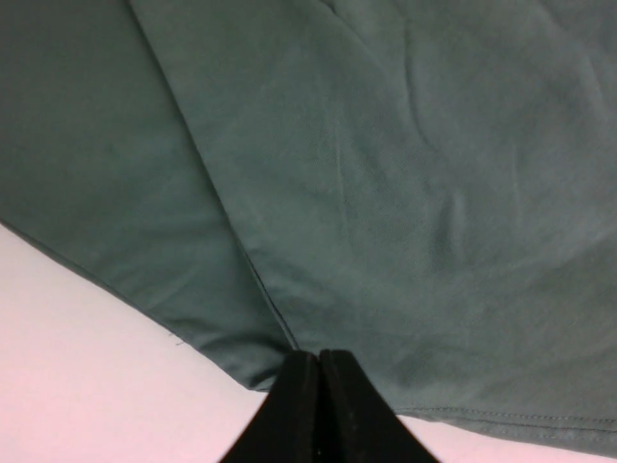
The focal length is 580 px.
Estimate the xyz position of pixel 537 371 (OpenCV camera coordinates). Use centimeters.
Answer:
(8.3, 5.1, 21.2)

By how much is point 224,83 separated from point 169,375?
0.124 metres

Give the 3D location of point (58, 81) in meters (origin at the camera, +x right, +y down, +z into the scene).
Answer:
(-0.110, -0.066, 0.256)

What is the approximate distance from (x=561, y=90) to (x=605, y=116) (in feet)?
0.057

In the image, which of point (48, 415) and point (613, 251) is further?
point (48, 415)

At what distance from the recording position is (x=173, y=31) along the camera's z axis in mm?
244

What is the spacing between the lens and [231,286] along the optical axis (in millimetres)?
238

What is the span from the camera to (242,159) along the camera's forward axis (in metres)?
0.236

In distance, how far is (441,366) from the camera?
0.219 metres

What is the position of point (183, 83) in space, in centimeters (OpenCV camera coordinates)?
(-5.2, -6.1, 24.2)

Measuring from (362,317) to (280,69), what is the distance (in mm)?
103

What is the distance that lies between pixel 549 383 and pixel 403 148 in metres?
0.101

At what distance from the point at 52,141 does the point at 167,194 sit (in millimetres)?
59

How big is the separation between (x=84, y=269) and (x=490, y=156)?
174 millimetres

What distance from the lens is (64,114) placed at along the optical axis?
0.837 feet

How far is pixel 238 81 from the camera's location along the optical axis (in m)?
0.237

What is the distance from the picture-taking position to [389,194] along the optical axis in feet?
0.736

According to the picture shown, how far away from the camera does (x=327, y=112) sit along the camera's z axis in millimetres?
230

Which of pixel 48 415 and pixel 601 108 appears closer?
pixel 601 108

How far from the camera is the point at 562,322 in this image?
0.211 metres

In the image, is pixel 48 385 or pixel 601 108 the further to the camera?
pixel 48 385
